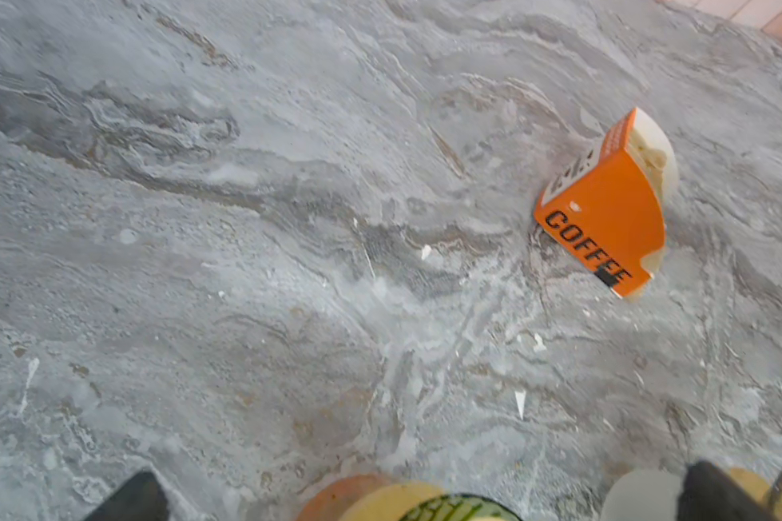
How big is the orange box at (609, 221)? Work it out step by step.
Physical span: about 11.5 cm
Edge pixels: (575, 256), (673, 158)
Apparent span = sqrt((673 - 575)^2 + (256 - 158)^2) = 139 px
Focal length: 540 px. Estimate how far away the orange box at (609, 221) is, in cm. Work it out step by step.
Distance = focal length * physical span / apparent span = 540 * 11.5 / 139 = 44.7 cm
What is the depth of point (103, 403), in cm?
32.0
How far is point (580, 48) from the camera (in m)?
0.626
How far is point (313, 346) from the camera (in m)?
0.379
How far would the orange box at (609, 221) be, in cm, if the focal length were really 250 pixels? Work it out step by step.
Distance = focal length * physical span / apparent span = 250 * 11.5 / 139 = 20.7 cm
